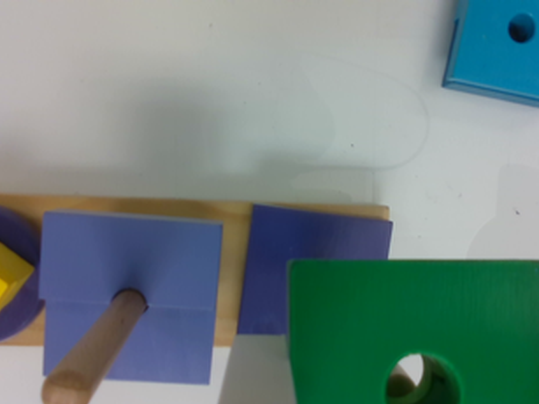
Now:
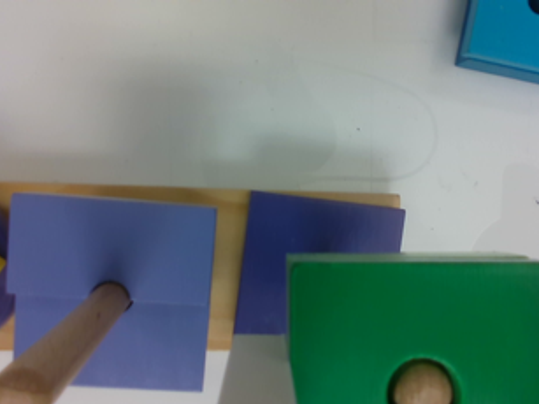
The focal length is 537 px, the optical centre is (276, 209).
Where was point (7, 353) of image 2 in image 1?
[38, 349]
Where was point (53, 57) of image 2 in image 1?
[73, 80]
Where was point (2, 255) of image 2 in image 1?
[31, 262]
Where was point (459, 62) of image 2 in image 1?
[445, 84]
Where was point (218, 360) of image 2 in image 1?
[223, 356]
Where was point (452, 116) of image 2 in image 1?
[438, 133]
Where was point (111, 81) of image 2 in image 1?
[126, 102]
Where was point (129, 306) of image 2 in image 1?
[145, 310]
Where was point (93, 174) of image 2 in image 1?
[110, 187]
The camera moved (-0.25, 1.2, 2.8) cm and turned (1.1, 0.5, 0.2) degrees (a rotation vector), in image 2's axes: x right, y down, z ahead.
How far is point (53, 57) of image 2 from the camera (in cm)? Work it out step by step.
In image 1: (73, 80)
Lens distortion: small
With the camera's turn undone = (73, 80) rotated by (-1.1, -0.5, -0.2) degrees = (68, 91)
Shift in y = 91 − 57 = 34 px
Pixels from centre = 91 − 209 = -118 px
Depth = (focal length × move down − pixels from centre × move ahead) ÷ shift = (537 × 1.2 − (-118) × 2.8) ÷ 34 = (644.4 − (-330.4)) ÷ 34 = 974.8 ÷ 34 = 28.7 cm
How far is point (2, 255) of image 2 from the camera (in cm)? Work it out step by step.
In image 1: (31, 262)
Lens distortion: small
With the camera's turn undone = (31, 262) rotated by (-1.1, -0.5, -0.2) degrees = (25, 274)
Shift in x = 25 − 2 = 23 px
Pixels from centre = 25 − 276 = -251 px
Depth = (focal length × move right − pixels from centre × move ahead) ÷ shift = (537 × (-0.25) − (-251) × 2.8) ÷ 23 = (-134.25 − (-702.8)) ÷ 23 = 568.55 ÷ 23 = 24.7 cm
